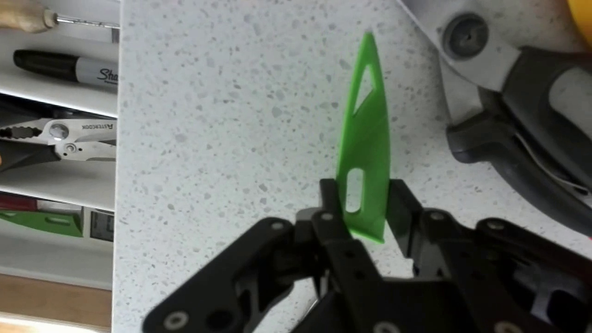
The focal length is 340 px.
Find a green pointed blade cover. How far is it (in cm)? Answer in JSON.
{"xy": [370, 138], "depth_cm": 15.5}
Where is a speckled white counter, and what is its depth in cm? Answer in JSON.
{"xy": [222, 138], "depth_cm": 17.3}
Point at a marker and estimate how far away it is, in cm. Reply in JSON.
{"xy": [65, 66], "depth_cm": 29.1}
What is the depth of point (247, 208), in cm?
19.0
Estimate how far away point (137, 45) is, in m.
0.154
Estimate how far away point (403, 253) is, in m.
0.143
